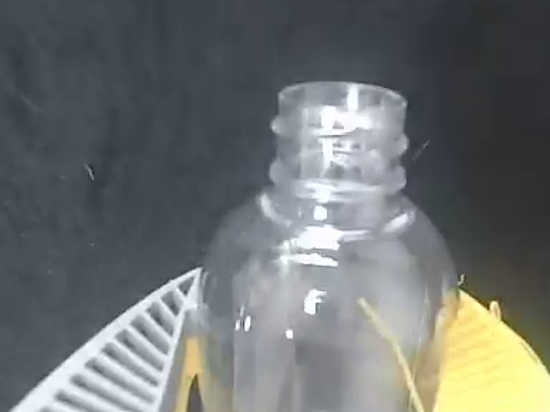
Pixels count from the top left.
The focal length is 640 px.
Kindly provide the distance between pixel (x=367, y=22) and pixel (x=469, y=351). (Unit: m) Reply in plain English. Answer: The real-world distance between pixel (x=367, y=22) and pixel (x=469, y=351) is approximately 0.073 meters.
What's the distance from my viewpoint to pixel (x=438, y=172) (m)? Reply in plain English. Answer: Pixel (x=438, y=172) is at a depth of 0.152 meters.
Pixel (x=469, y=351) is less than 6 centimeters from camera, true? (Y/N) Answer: N
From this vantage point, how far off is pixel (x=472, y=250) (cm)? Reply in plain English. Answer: The depth of pixel (x=472, y=250) is 16.0 centimeters.
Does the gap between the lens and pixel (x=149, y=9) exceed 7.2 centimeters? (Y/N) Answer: Y
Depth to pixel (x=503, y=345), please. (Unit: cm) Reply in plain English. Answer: Along the camera's viewing axis, pixel (x=503, y=345) is 10.8 centimeters out.
